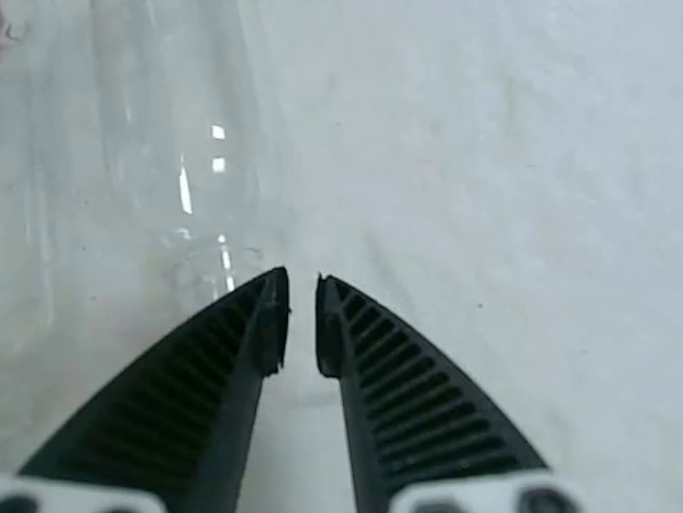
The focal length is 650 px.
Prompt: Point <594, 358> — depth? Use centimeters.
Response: 18.4 cm

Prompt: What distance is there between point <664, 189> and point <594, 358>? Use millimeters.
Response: 65 mm

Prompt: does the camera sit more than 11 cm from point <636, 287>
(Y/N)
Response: Y

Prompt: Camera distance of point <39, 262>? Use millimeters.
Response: 188 mm

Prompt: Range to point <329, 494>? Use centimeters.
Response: 17.0 cm

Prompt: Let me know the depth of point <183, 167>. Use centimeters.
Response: 20.1 cm

